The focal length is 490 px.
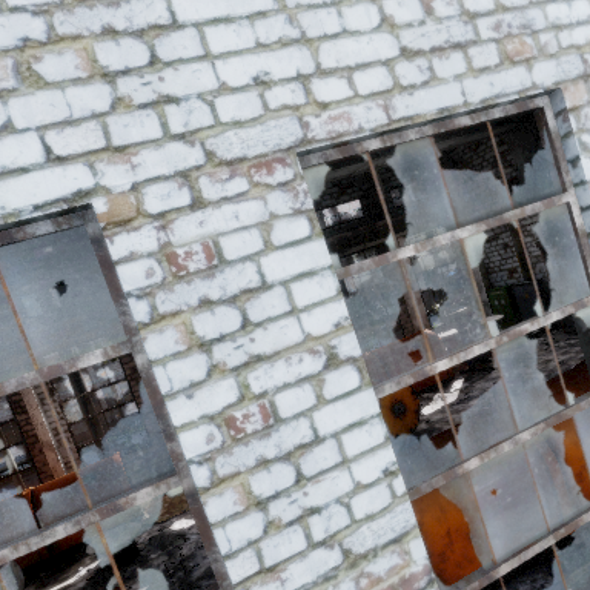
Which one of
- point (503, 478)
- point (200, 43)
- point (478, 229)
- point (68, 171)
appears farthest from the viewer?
point (503, 478)

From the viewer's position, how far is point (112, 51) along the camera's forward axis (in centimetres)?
363

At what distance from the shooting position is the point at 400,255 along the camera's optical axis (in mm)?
4435

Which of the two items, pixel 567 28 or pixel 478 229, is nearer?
pixel 478 229

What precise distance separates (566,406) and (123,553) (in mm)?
12043

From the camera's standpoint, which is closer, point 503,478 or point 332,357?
point 332,357

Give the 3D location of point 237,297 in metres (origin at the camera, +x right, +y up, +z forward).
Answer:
(-0.44, -0.04, 3.72)

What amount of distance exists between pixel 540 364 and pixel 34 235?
62.6 feet

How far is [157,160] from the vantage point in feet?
12.0

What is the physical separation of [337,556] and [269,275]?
230 cm

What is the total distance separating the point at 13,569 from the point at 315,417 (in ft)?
44.1

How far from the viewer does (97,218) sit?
11.4 ft

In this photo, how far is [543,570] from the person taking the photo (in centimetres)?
766

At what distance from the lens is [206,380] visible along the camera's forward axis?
3.56 metres

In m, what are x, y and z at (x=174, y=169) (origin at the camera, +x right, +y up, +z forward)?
(-0.89, 0.89, 3.68)

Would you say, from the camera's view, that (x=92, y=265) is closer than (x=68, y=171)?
No

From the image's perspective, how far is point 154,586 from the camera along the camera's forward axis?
36.1 ft

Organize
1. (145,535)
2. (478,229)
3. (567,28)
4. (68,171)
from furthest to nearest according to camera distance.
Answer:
(145,535)
(567,28)
(478,229)
(68,171)

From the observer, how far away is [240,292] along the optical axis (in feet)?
12.2

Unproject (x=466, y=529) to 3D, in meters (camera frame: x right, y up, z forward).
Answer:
(2.70, -3.72, 7.49)

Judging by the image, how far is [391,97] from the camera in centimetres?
441

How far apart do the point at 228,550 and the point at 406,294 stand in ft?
75.0

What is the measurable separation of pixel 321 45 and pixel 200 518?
386 cm
